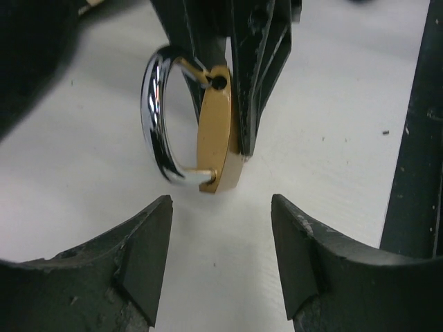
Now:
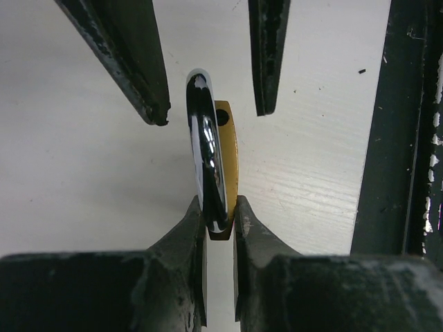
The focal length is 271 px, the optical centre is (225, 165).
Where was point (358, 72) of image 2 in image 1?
[382, 132]
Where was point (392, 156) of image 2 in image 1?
[414, 214]
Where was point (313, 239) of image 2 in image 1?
hidden
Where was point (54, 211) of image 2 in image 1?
[84, 199]
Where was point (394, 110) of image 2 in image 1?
[416, 173]
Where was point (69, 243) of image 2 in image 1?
[88, 231]
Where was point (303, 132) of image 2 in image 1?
[328, 173]
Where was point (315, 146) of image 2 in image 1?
[339, 187]
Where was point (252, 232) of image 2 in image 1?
on the gripper
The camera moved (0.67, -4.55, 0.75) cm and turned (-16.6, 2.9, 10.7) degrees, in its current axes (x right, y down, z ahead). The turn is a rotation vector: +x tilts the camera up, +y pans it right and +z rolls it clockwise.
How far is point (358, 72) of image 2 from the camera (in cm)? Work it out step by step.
In image 1: (382, 132)
Lens distortion: small
Without the rotation = (382, 132) rotated by (16.6, -2.9, -10.7) degrees = (361, 19)
Parallax in y = 19 - 72 = -53 px
Pixels from centre = 19 - 165 = -146 px
Depth = (focal length × move down - pixels from centre × move ahead) / parallax = (271 × (-4.55) - (-146) × 0.75) / (-53) = (-1233.05 - (-109.5)) / (-53) = -1123.55 / (-53) = 21.2 cm
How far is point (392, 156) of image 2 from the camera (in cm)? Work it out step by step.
In image 1: (414, 214)
Lens distortion: small
Without the rotation = (414, 214) rotated by (16.6, -2.9, -10.7) degrees = (394, 101)
Parallax in y = 101 - 156 = -55 px
Pixels from centre = 101 - 165 = -64 px
Depth = (focal length × move down - pixels from centre × move ahead) / parallax = (271 × (-4.55) - (-64) × 0.75) / (-55) = (-1233.05 - (-48)) / (-55) = -1185.05 / (-55) = 21.5 cm
